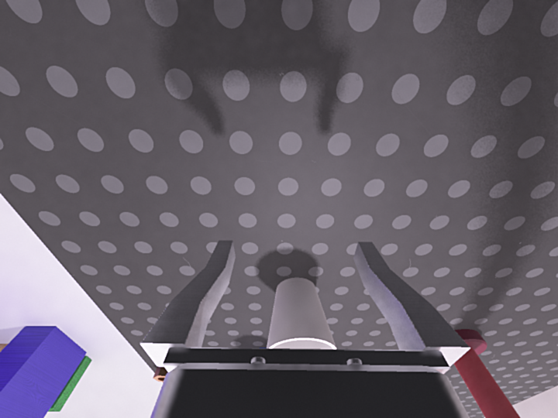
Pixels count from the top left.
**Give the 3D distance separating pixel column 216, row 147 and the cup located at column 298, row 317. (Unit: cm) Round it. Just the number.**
20

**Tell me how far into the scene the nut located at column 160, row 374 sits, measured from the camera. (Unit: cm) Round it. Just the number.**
45

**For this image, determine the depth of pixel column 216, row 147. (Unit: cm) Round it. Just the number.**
19

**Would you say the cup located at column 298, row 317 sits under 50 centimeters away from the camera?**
yes

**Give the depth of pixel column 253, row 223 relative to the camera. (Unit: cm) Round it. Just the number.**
24

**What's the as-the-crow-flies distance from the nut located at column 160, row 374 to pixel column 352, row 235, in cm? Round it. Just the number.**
51

